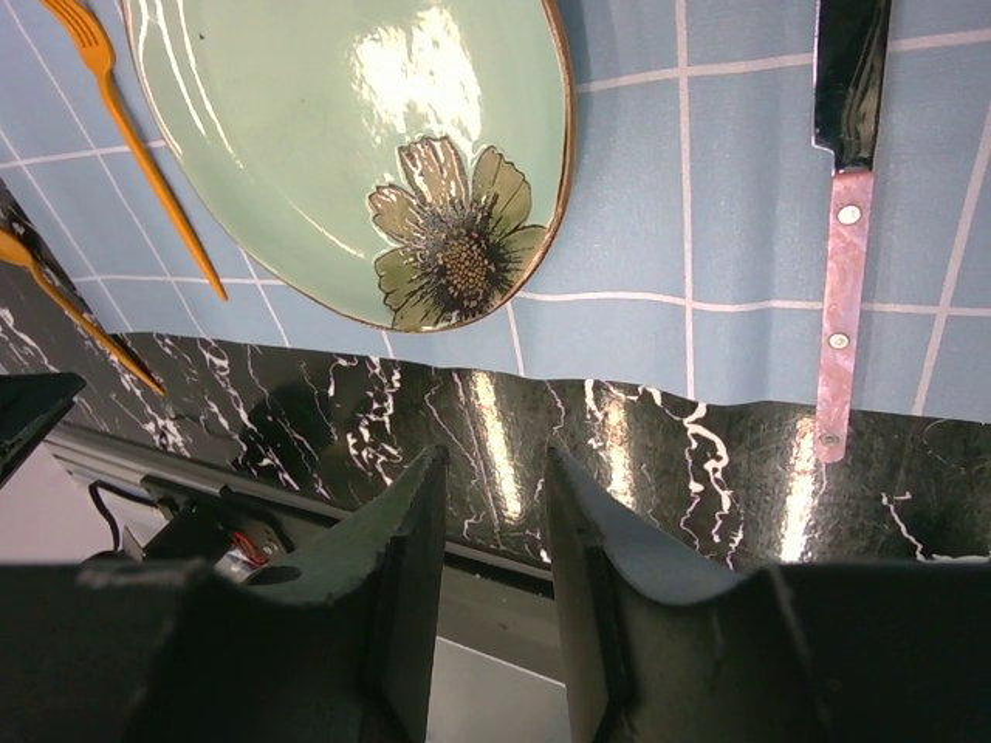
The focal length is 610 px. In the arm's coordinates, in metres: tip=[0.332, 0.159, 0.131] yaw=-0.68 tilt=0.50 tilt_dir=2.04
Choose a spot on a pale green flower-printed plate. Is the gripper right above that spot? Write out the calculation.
Pale green flower-printed plate: at (377, 146)
Spot straight below the gripper: (635, 251)
Error right in the image: about -0.109 m
Error up in the image: about 0.028 m
Image right, in the arm's axes = (cos(yaw), sin(yaw)) = (cos(-0.68), sin(-0.68)) = (0.778, -0.629)
Image up, in the arm's axes = (-sin(yaw), cos(yaw)) = (0.629, 0.778)
Move = error right * image right + error up * image up = -0.109 * (0.778, -0.629) + 0.028 * (0.629, 0.778) = (-0.067, 0.090) m
New position = tip + move = (0.332, 0.159) + (-0.067, 0.090) = (0.265, 0.249) m
Distance to move = sqrt((-0.067)^2 + 0.090^2) = 0.112 m
Lined up (within 0.02 m)? 0.112 >= 0.02, so no
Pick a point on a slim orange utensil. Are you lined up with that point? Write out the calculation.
Slim orange utensil: at (95, 45)
Spot straight below the gripper: (635, 251)
Error right in the image: about -0.269 m
Error up in the image: about 0.055 m
Image right, in the arm's axes = (cos(yaw), sin(yaw)) = (cos(-0.68), sin(-0.68)) = (0.778, -0.629)
Image up, in the arm's axes = (-sin(yaw), cos(yaw)) = (0.629, 0.778)
Move = error right * image right + error up * image up = -0.269 * (0.778, -0.629) + 0.055 * (0.629, 0.778) = (-0.175, 0.212) m
New position = tip + move = (0.332, 0.159) + (-0.175, 0.212) = (0.157, 0.371) m
Distance to move = sqrt((-0.175)^2 + 0.212^2) = 0.275 m
Lined up (within 0.02 m)? 0.275 >= 0.02, so no
